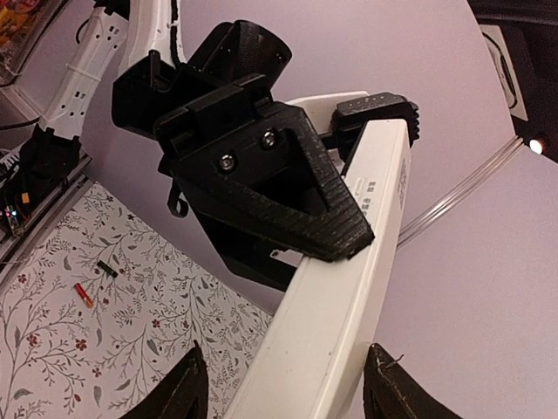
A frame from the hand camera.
Comparing the spot at column 227, row 72 and the spot at column 268, row 312, the more distant object is the spot at column 268, row 312.
The distance from the camera to the spot at column 362, row 251 comes out to 9 centimetres.
From the viewpoint of this photo, the spot at column 364, row 243 is 9 centimetres away.
The distance from the camera to the spot at column 356, row 51 comes out to 55 centimetres.
The spot at column 120, row 216 lies at roughly 58 centimetres from the camera.
The spot at column 48, row 96 has a depth from the camera of 49 centimetres.
